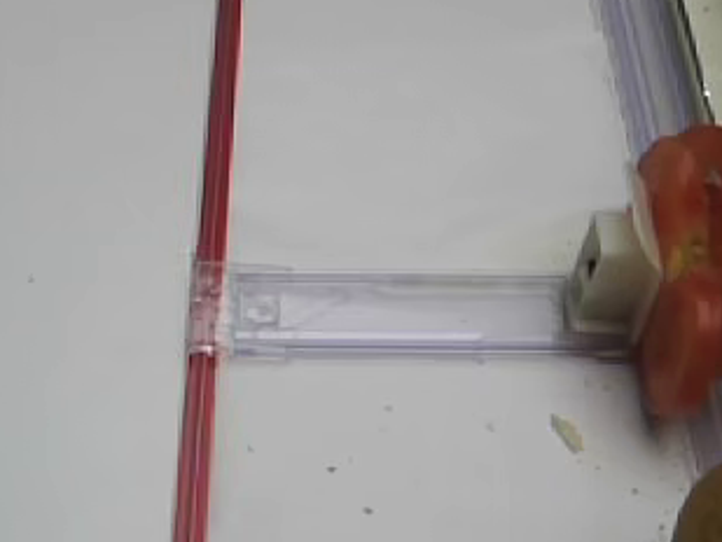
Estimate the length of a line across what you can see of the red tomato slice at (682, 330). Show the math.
Physical span ≈ 4.4 cm
Edge pixels: (670, 416), (691, 275)
Span in pixels = √((691 - 670)² + (416 - 275)²) = 143 px
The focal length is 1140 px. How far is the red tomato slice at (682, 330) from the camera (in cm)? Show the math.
Depth = focal length · physical span / span in pixels = 1140 · 4.4 / 143 = 35.1 cm
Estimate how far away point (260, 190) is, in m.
0.442
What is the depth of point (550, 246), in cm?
42.1
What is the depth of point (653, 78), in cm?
46.6
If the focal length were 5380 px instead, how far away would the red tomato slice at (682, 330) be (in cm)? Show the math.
Depth = focal length · physical span / span in pixels = 5380 · 4.4 / 143 = 165.5 cm
